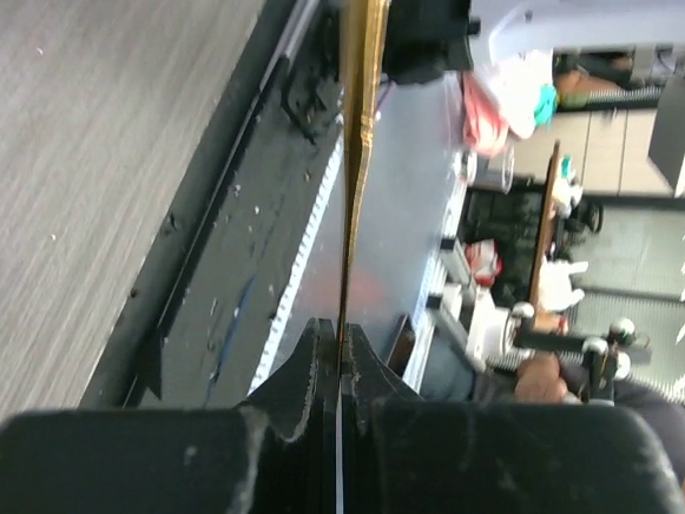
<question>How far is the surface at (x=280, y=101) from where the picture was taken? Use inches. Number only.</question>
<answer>15.8</answer>
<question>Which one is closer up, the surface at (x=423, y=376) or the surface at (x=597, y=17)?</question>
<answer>surface at (x=597, y=17)</answer>
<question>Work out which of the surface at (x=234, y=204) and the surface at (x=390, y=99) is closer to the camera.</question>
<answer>surface at (x=234, y=204)</answer>
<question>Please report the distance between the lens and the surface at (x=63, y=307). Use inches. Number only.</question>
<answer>10.0</answer>
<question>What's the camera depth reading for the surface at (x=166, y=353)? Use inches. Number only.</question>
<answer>12.5</answer>
